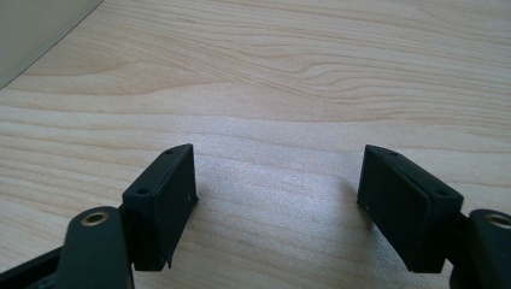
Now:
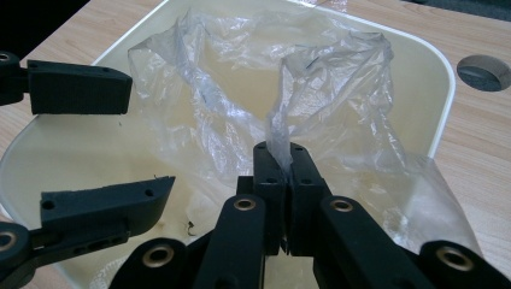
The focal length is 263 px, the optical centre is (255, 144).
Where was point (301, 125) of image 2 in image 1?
out of view
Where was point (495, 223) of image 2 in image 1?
out of view
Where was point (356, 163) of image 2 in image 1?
out of view
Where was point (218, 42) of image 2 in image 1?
out of view
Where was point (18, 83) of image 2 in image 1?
moved
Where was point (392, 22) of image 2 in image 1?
out of view
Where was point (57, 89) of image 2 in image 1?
moved
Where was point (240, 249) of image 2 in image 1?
on the gripper
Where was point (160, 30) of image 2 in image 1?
out of view
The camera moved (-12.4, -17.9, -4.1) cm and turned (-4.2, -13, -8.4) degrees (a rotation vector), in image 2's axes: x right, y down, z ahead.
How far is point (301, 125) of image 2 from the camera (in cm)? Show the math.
Same point in image 1: out of view, so can't triangulate
Depth by eye ≈ 13.2 cm
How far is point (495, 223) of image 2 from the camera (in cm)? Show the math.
Same point in image 1: out of view, so can't triangulate
Depth by eye ≈ 20.5 cm
